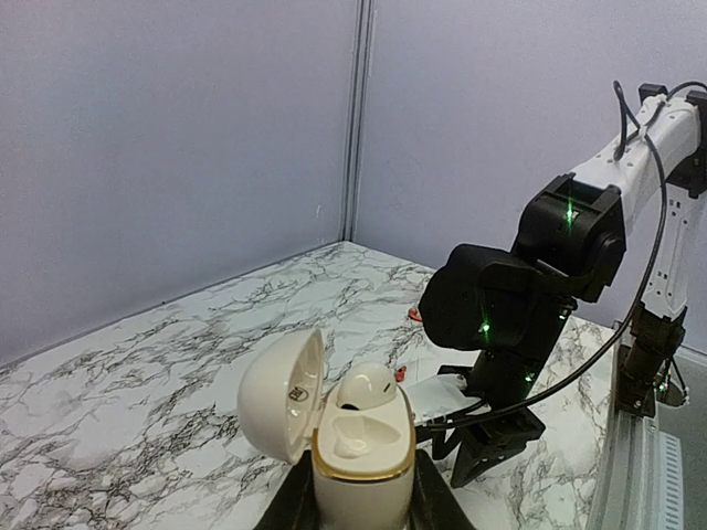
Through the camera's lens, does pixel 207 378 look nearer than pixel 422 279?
Yes

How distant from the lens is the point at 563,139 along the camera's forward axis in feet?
2.125

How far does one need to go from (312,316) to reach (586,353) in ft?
1.578

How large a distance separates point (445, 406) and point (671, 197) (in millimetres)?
375

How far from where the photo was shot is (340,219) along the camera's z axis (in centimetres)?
101.9

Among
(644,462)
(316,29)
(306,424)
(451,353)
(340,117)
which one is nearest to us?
(306,424)

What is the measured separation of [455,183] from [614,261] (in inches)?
24.87

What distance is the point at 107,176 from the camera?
0.493 metres

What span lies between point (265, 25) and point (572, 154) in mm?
675

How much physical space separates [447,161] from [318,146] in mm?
311

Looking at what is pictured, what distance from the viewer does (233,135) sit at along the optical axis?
0.667 m

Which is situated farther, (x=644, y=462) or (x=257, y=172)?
(x=257, y=172)

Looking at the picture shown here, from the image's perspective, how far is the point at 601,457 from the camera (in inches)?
13.65

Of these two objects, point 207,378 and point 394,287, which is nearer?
point 207,378

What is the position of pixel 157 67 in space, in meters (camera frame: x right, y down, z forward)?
(-0.340, -0.342, 0.497)

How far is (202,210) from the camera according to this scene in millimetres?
666

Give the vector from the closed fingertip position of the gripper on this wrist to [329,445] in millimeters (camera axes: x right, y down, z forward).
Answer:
(-8, -15, -18)

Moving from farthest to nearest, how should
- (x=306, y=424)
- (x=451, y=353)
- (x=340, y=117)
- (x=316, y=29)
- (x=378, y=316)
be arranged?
(x=340, y=117) → (x=316, y=29) → (x=378, y=316) → (x=451, y=353) → (x=306, y=424)

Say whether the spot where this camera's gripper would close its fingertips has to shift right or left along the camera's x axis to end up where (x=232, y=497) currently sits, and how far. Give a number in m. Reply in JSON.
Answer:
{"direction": "left", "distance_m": 0.122}

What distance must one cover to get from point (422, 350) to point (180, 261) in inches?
18.51

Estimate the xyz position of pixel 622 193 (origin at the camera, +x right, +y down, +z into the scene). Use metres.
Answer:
(0.202, -0.060, 0.234)

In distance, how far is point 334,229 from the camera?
1008mm

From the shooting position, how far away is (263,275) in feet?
2.476

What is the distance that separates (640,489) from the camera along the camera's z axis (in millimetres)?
295

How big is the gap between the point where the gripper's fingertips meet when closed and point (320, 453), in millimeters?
27

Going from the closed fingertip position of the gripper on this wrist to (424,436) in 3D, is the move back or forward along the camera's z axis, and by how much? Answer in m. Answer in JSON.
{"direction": "forward", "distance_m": 0.177}

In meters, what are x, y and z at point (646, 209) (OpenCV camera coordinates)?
(0.567, -0.124, 0.581)
